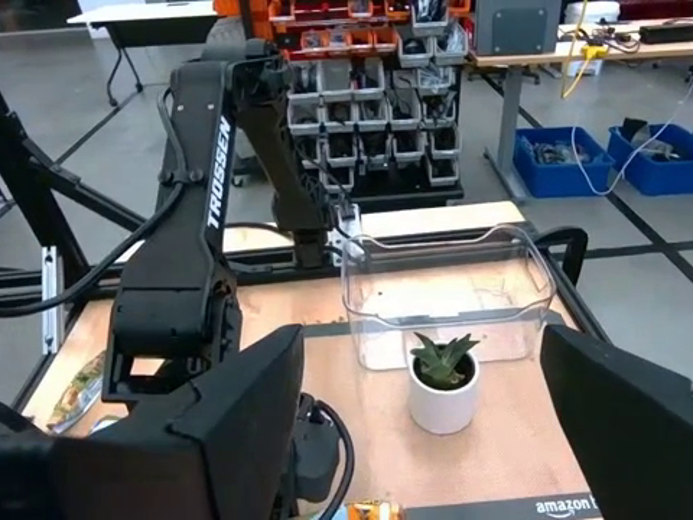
Is the plant pot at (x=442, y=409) inside 83 centimeters of the manipulator's finger tips? Write 1 for yes and 0 for no.
Answer:
1
